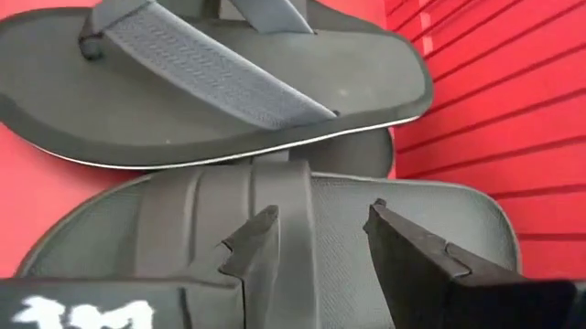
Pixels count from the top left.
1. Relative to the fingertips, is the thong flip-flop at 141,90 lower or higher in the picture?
Higher
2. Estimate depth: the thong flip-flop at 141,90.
17.7 centimeters
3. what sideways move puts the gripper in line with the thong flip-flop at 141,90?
Left: 10.3 centimeters
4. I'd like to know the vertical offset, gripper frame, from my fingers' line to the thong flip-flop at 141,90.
Up: 3.6 centimeters
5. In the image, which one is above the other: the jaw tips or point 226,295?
The jaw tips
